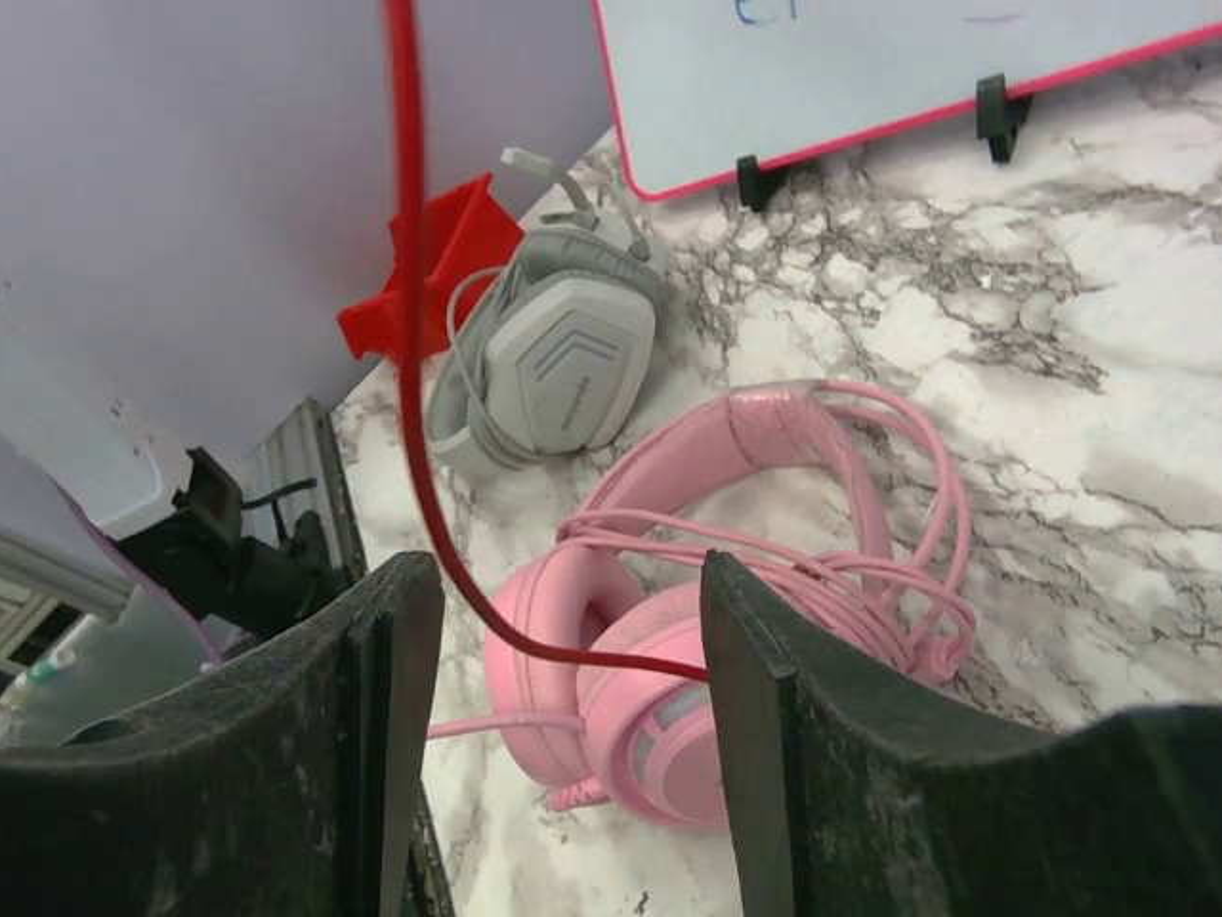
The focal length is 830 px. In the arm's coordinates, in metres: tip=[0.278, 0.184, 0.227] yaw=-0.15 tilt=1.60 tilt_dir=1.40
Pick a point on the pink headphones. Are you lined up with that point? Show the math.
Pink headphones: pixel (606, 726)
Spot straight below the gripper: (951, 866)
Offset right in the picture: about -0.077 m
Offset up in the picture: about 0.036 m
Picture right, in the arm's axes = (cos(yaw), sin(yaw)) = (cos(-0.15), sin(-0.15)) = (0.989, -0.149)
Picture up, in the arm's axes = (-sin(yaw), cos(yaw)) = (0.149, 0.989)
Move = offset right * picture right + offset up * picture up = -0.077 * (0.989, -0.149) + 0.036 * (0.149, 0.989) = (-0.071, 0.047) m
New position = tip + move = (0.278, 0.184) + (-0.071, 0.047) = (0.207, 0.231) m
Distance to move = sqrt((-0.071)^2 + 0.047^2) = 0.085 m
Lined up (within 0.02 m)? 0.085 >= 0.02, so no
